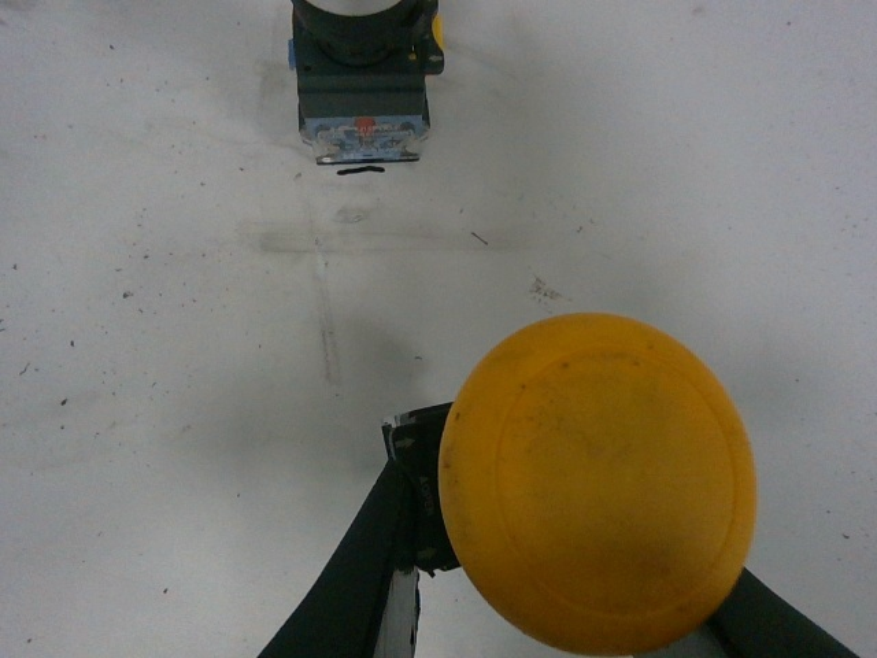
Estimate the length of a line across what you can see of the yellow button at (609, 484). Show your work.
Real size ≈ 3.8 cm
Endpoints: (440, 484), (754, 484)
Size in the image = 754 - 440 = 314 px
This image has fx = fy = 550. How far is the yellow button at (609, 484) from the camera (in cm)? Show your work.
Depth = focal length * real size / size in the image = 550 * 3.8 / 314 = 6.7 cm
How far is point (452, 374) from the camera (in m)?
0.16
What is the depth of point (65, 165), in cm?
16.8
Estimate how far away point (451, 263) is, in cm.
17.1
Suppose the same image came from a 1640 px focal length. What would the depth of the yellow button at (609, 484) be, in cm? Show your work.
Depth = focal length * real size / size in the image = 1640 * 3.8 / 314 = 19.8 cm
